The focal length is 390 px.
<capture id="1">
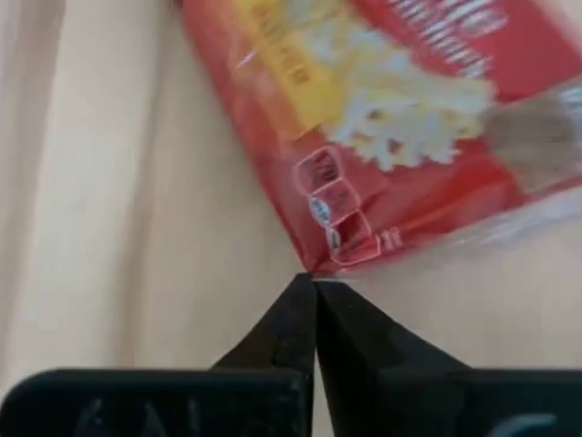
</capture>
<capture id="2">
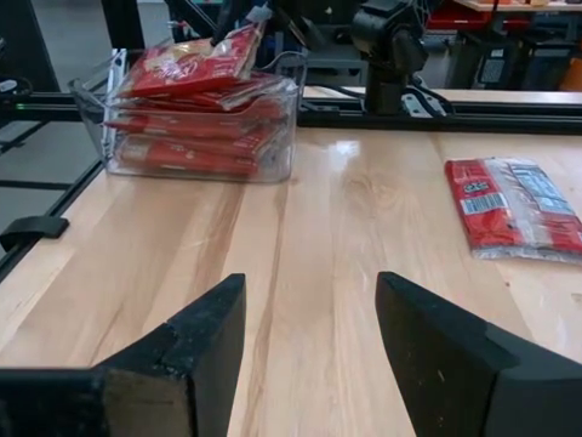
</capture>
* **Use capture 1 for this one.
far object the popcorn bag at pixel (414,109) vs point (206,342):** point (206,342)
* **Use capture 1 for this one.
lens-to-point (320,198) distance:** 0.100 meters
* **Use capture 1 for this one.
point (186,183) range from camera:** 0.134 meters
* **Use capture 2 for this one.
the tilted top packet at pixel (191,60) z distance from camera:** 0.433 meters
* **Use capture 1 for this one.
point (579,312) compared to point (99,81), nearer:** point (579,312)
